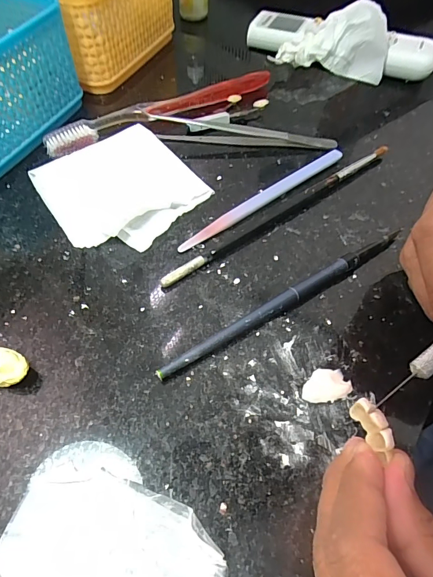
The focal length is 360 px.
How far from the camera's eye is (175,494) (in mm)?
139

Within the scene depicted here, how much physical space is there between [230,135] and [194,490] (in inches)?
9.45

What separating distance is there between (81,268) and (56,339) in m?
0.05

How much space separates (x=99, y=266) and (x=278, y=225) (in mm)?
113

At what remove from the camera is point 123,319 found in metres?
0.19

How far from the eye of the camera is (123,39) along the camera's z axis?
315 mm

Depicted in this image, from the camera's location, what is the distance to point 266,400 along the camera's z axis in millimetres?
167

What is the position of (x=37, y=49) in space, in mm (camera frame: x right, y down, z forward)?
(-120, -155, 256)

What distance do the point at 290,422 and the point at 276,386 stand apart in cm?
1.8

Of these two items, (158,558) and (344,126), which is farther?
(344,126)

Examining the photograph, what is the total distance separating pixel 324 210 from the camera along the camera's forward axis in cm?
24.6

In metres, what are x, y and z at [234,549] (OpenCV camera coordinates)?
(0.007, 0.103, 0.128)

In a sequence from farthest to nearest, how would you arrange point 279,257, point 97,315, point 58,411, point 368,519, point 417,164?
1. point 417,164
2. point 279,257
3. point 97,315
4. point 58,411
5. point 368,519

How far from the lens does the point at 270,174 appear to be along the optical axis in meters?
0.27

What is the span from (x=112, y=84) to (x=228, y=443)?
11.93 inches

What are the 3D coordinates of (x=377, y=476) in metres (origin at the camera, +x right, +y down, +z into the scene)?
(0.055, 0.065, 0.119)

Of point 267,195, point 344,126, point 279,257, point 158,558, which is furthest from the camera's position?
point 344,126

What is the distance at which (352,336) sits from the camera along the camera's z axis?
190mm

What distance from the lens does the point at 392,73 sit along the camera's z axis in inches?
15.01

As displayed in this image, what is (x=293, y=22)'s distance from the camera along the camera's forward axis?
1.335ft

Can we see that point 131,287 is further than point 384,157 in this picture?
No

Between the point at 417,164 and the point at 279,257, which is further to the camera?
the point at 417,164

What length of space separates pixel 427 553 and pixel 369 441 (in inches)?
1.47
